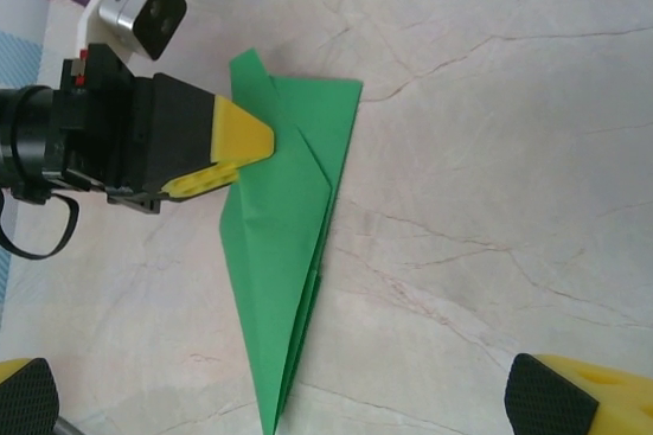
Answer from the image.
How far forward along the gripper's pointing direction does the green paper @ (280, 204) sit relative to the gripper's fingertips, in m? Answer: 0.148 m
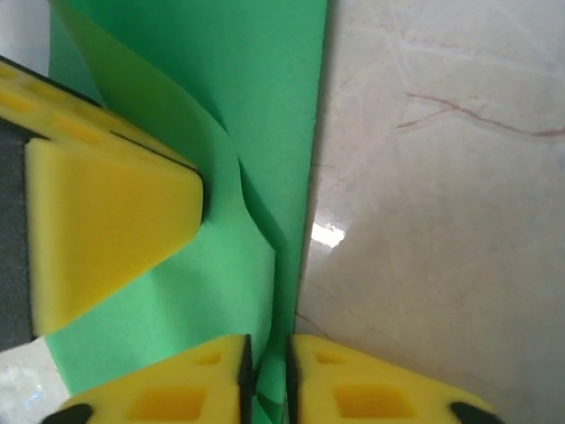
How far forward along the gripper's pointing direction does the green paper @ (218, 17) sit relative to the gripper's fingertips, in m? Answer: 0.024 m
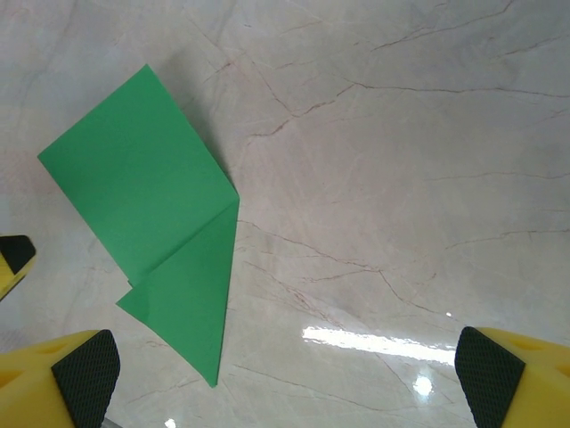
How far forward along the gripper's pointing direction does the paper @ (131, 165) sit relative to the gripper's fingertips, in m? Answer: 0.136 m
